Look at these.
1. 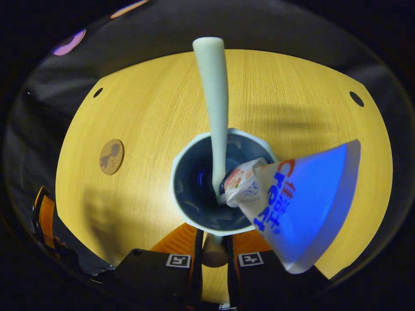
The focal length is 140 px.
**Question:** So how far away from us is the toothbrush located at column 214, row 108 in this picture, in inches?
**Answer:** Measured from the camera, the toothbrush located at column 214, row 108 is 2.6 in away.

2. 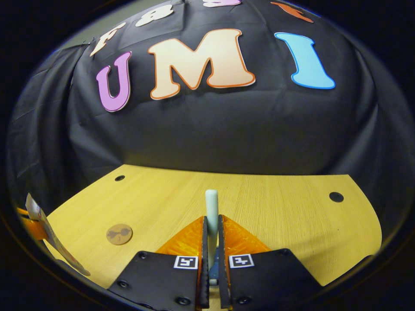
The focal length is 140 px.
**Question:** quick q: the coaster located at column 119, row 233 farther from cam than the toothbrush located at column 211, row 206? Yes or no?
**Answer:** Yes

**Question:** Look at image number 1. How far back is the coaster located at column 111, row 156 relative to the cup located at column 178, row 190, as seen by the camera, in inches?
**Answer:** The coaster located at column 111, row 156 is farther from the camera than the cup located at column 178, row 190 by 5.3 in.

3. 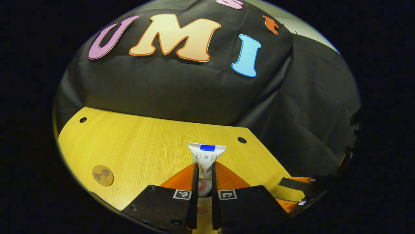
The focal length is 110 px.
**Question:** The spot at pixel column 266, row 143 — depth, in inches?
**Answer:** The depth of the spot at pixel column 266, row 143 is 28.5 in.

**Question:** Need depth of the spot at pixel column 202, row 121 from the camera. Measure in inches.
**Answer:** The distance from the camera to the spot at pixel column 202, row 121 is 22.6 in.

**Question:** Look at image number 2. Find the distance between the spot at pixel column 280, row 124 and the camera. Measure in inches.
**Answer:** Judging by eye, the spot at pixel column 280, row 124 is 15.0 in from the camera.

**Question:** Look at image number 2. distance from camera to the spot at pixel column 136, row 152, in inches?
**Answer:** The camera's distance to the spot at pixel column 136, row 152 comes out to 23.0 in.

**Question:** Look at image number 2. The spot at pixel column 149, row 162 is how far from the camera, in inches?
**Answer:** Along the camera's viewing axis, the spot at pixel column 149, row 162 is 23.5 in out.

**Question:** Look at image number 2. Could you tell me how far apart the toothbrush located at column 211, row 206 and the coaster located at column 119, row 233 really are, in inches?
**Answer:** As the crow flies, the toothbrush located at column 211, row 206 to the coaster located at column 119, row 233 is 11.9 in.

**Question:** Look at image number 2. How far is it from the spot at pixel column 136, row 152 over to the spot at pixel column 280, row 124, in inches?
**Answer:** distance from the spot at pixel column 136, row 152 to the spot at pixel column 280, row 124 is roughly 23.6 in

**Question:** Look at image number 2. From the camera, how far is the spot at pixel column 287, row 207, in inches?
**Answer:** The camera is separated from the spot at pixel column 287, row 207 by 11.5 in.

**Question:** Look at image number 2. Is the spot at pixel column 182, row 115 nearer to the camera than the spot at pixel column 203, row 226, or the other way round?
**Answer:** Comparing how far the spot at pixel column 203, row 226 and the spot at pixel column 182, row 115 are from the camera, the nearer is the spot at pixel column 203, row 226.

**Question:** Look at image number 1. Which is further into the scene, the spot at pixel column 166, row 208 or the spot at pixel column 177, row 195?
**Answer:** As for the spot at pixel column 166, row 208 and the spot at pixel column 177, row 195, the farther away is the spot at pixel column 166, row 208.

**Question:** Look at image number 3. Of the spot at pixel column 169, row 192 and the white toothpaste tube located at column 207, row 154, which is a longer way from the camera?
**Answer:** Of the pair the spot at pixel column 169, row 192 and the white toothpaste tube located at column 207, row 154, the one farther out is the white toothpaste tube located at column 207, row 154.

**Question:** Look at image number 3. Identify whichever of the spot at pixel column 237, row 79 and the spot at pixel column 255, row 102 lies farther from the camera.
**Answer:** Between the spot at pixel column 255, row 102 and the spot at pixel column 237, row 79, the one that lies farther from the camera is the spot at pixel column 255, row 102.

